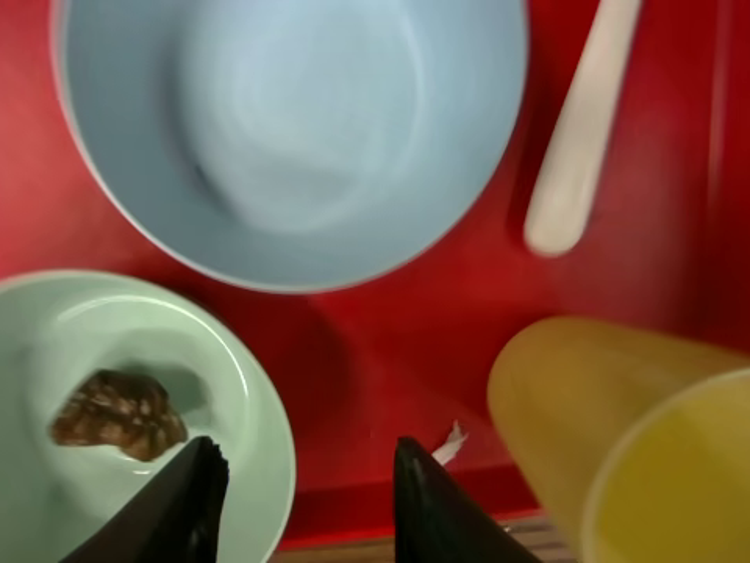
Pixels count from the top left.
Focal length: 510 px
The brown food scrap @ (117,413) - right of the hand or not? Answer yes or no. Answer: no
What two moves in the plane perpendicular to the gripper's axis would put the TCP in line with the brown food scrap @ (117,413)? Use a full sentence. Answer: The alignment correction needed for the brown food scrap @ (117,413) in the gripper frame is 62 millimetres left and 39 millimetres down.
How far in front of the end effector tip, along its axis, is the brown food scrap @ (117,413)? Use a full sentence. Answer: In the pointing direction, the distance still to close between the jaws and the brown food scrap @ (117,413) is 59 millimetres.
